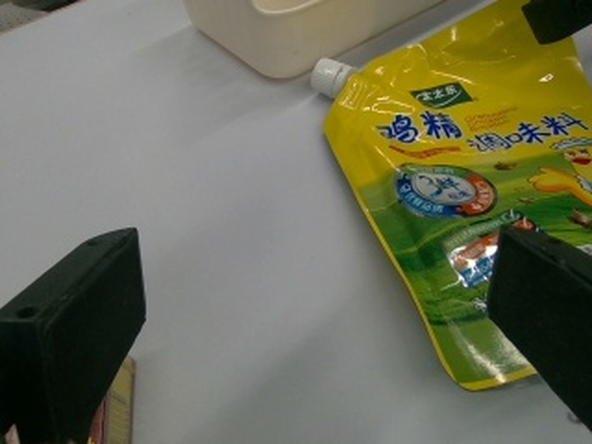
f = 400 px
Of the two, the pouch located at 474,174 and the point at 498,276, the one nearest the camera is the point at 498,276.
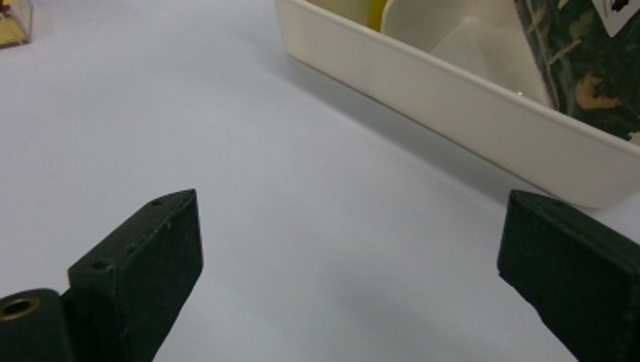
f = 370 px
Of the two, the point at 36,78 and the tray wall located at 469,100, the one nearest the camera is the tray wall located at 469,100.
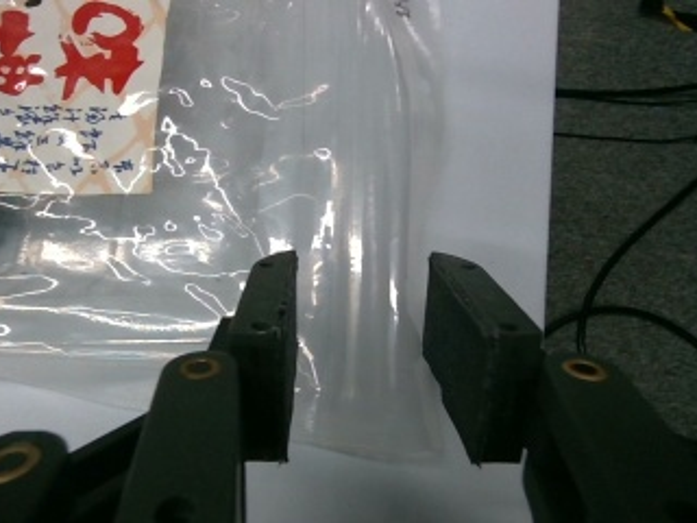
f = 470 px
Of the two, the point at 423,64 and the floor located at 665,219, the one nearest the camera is the point at 423,64.
